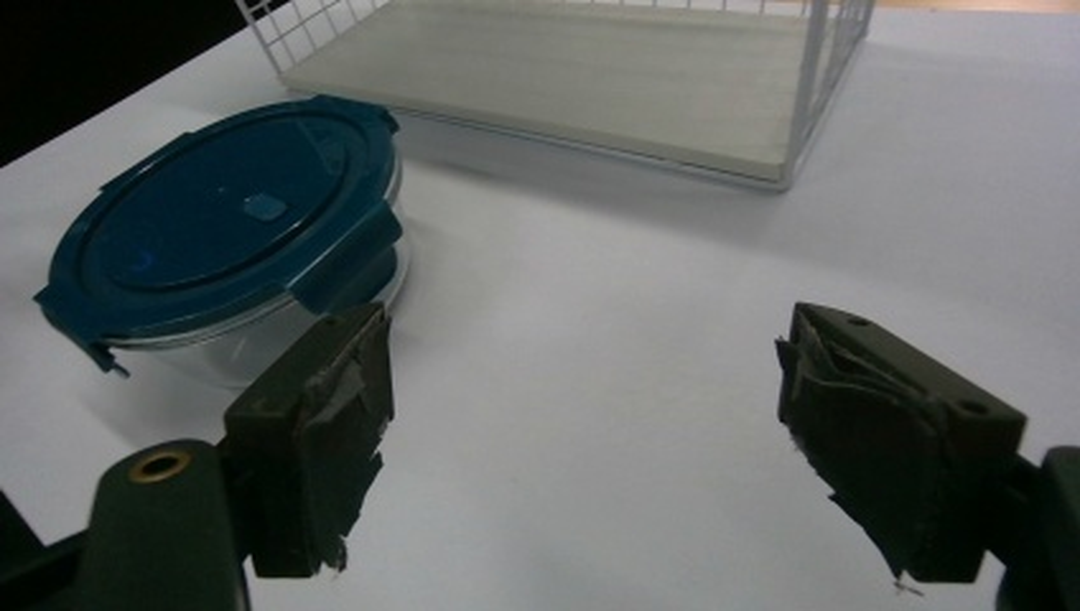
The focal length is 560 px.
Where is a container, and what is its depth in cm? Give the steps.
Position in the image: (235, 240)
Endpoints: (74, 340), (393, 155)
Size in the image = √((393 - 74)² + (340 - 155)²) = 369 px
Physical size ≈ 13.3 cm
Depth = focal length · physical size / size in the image = 560 · 13.3 / 369 = 20.2 cm
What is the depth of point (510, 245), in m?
0.281
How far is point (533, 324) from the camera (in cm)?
24.5
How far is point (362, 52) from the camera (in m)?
0.439
